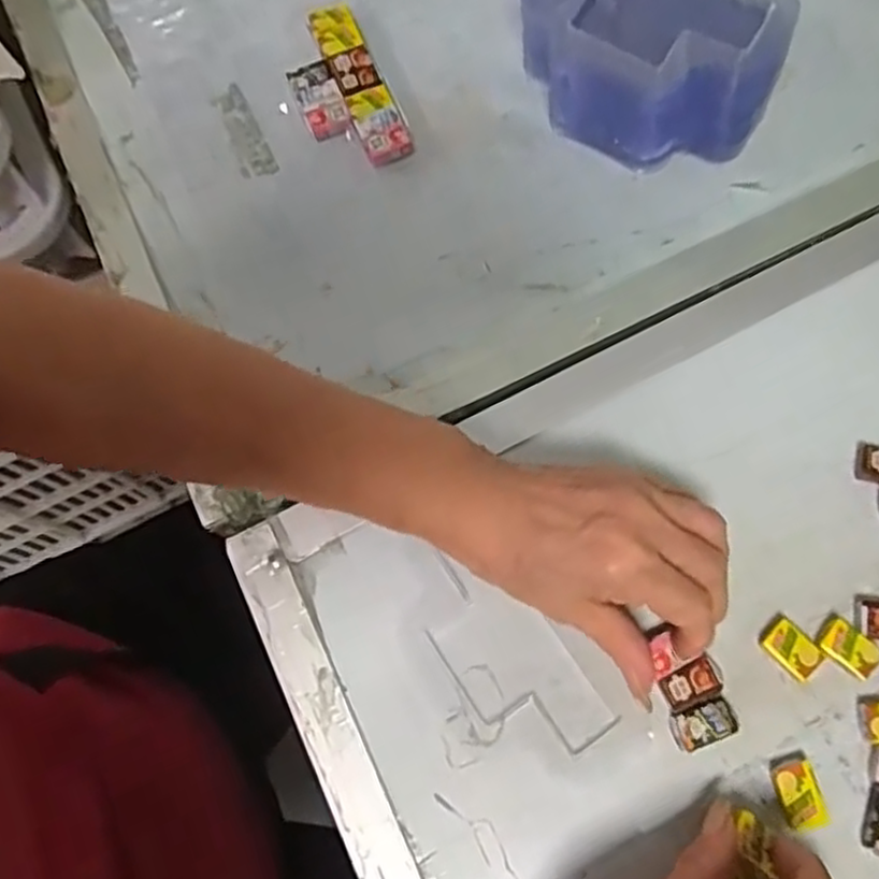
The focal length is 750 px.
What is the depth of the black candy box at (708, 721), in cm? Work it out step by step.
Edge pixels: (674, 738), (734, 712)
True size ~ 2.9 cm
Size in the image = sqrt((734 - 674)**2 + (738 - 712)**2) = 65 px
Depth = focal length * true size / size in the image = 750 * 2.9 / 65 = 33.5 cm
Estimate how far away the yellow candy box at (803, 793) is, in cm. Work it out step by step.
Edge pixels: (785, 756), (812, 832)
True size ~ 3.5 cm
Size in the image = sqrt((812 - 785)**2 + (832 - 756)**2) = 81 px
Depth = focal length * true size / size in the image = 750 * 3.5 / 81 = 32.4 cm
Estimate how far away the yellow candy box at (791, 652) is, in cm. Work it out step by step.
Edge pixels: (766, 624), (816, 670)
True size ~ 3.1 cm
Size in the image = sqrt((816 - 766)**2 + (670 - 624)**2) = 68 px
Depth = focal length * true size / size in the image = 750 * 3.1 / 68 = 34.2 cm
